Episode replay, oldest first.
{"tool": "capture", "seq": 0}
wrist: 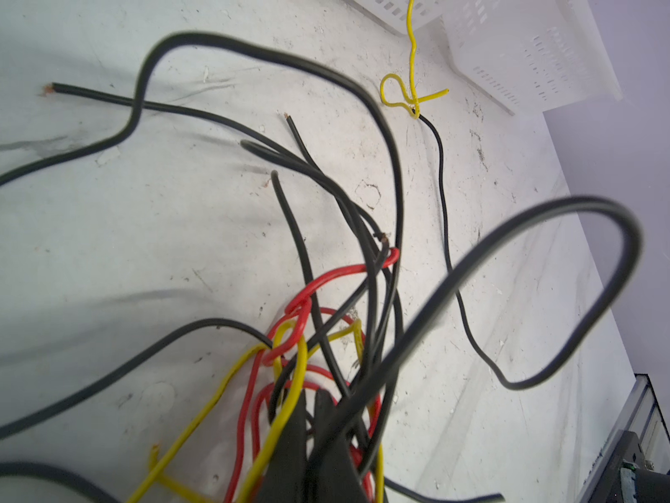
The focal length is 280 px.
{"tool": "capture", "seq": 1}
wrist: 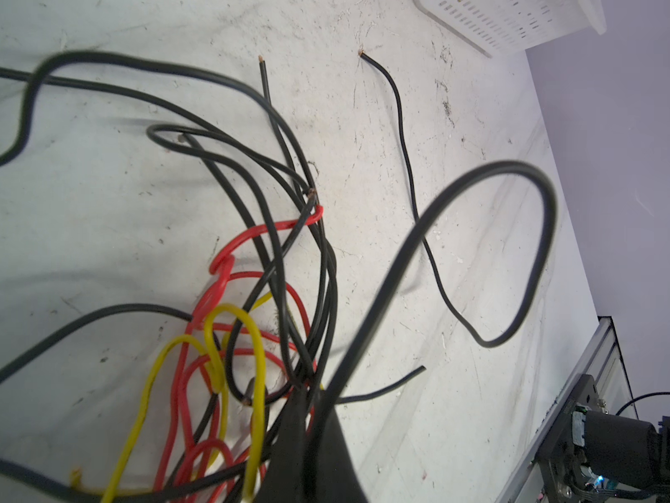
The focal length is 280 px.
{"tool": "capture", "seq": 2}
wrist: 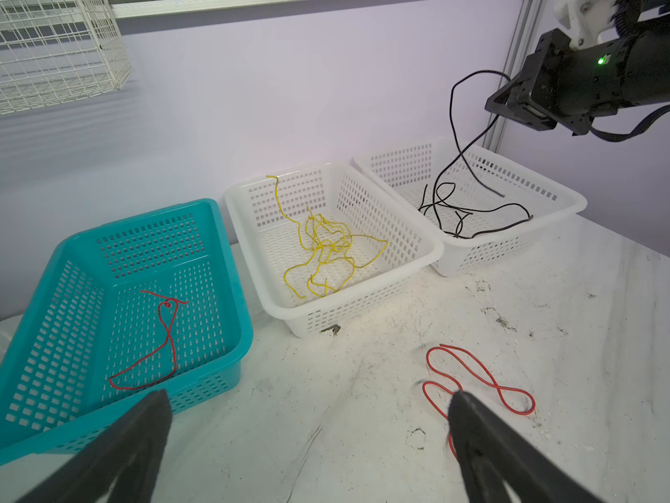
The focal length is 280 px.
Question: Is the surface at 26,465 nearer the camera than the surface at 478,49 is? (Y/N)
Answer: Y

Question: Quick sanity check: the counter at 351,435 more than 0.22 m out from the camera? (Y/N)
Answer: Y

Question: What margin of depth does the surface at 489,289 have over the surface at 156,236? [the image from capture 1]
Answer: The surface at 489,289 sits 0.182 m further back.

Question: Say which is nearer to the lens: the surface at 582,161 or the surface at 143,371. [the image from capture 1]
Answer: The surface at 143,371 is closest.

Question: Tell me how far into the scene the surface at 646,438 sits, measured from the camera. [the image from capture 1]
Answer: 0.310 m or so.

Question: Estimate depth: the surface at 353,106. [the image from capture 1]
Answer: Roughly 0.212 m from the viewpoint.

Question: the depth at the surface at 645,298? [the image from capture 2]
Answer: Roughly 0.467 m.

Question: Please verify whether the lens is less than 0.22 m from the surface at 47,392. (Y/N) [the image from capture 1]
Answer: Y

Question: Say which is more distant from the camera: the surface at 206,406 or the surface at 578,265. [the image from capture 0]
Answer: The surface at 578,265 is further away.

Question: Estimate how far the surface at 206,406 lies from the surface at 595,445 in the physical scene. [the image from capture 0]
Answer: About 0.428 m, straight-line.

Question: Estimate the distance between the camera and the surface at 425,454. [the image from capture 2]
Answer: It's roughly 0.316 m from the lens.

